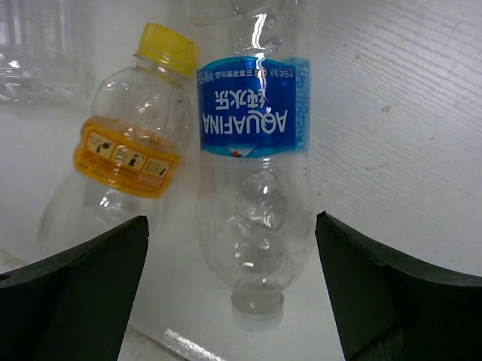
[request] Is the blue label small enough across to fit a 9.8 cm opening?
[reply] yes
